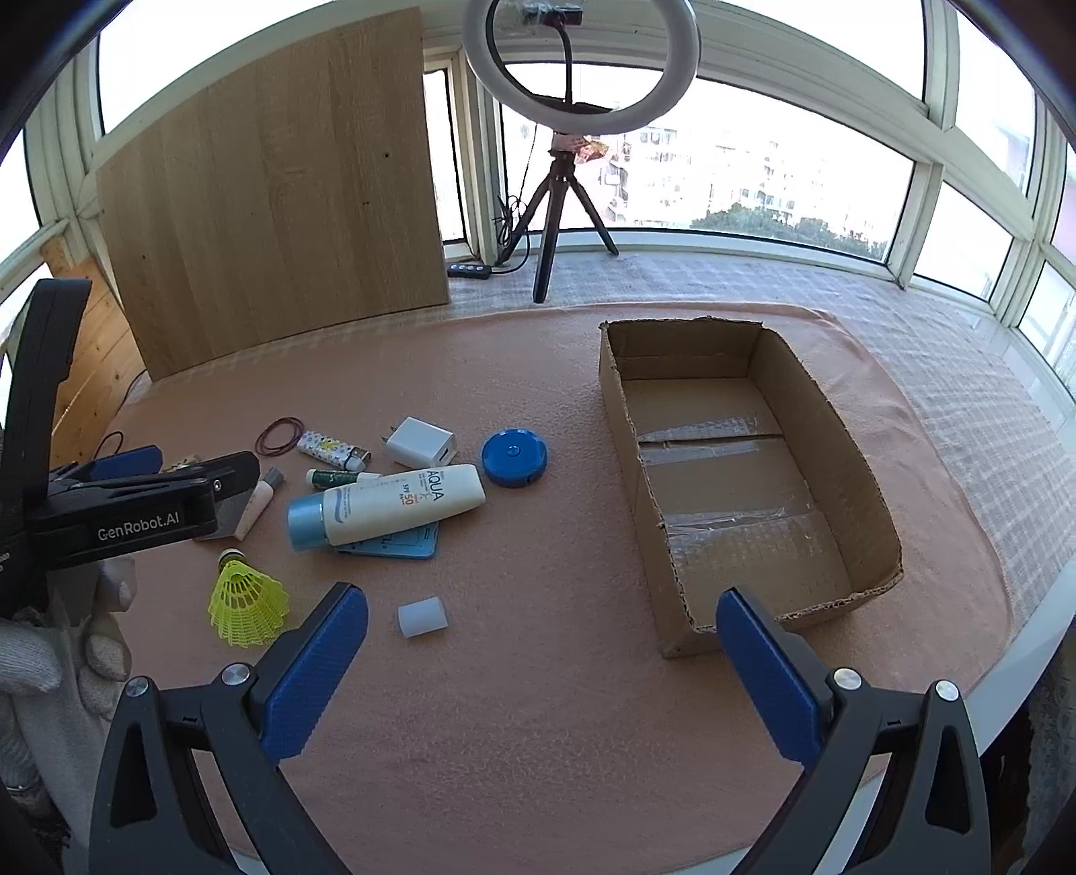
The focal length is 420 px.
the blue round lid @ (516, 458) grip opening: 0.05 m.
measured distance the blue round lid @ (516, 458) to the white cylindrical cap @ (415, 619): 0.14 m.
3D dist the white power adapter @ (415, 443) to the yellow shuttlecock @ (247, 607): 0.18 m.
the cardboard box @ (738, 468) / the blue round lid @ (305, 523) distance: 0.33 m.
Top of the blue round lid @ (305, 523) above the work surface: 0.04 m.
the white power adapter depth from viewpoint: 0.31 m.
